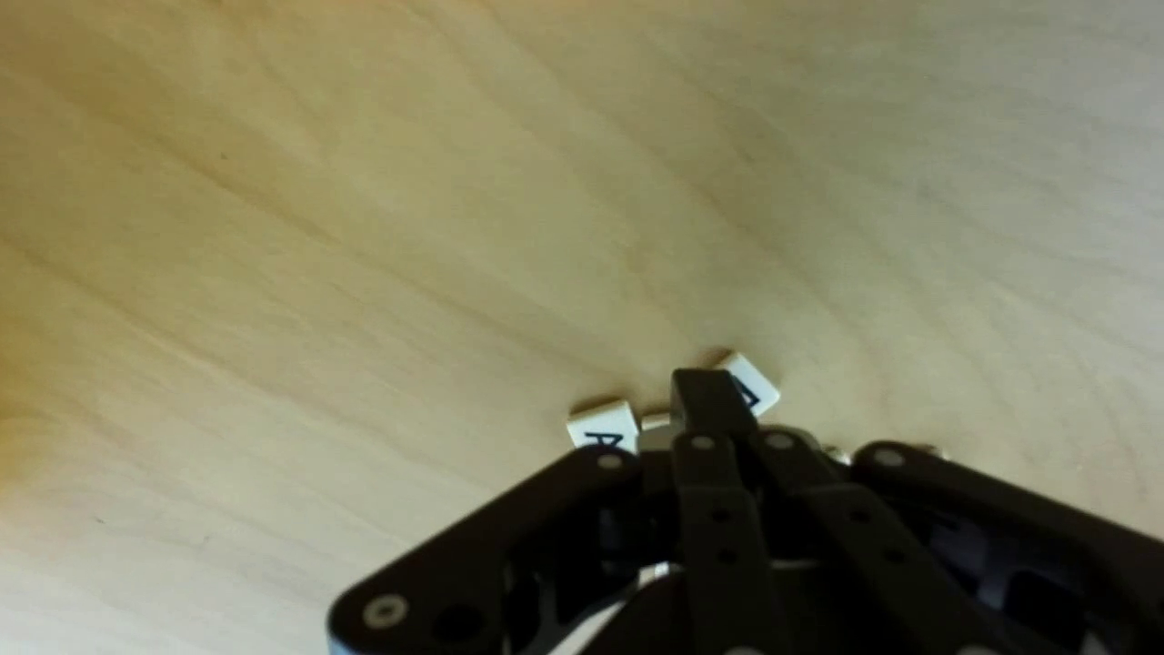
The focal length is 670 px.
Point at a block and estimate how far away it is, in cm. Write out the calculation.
Pixel: (604, 426)
Edge pixels: (568, 420), (637, 427)
Span in pixels = sqrt((637 - 568)^2 + (427 - 420)^2) = 69 px
Actual span ≈ 2.0 cm
Distance from the camera = focal length * actual span / span in pixels = 670 * 2.0 / 69 = 19.4 cm
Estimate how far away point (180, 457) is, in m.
0.212
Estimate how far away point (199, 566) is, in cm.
23.3
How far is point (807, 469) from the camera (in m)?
0.118
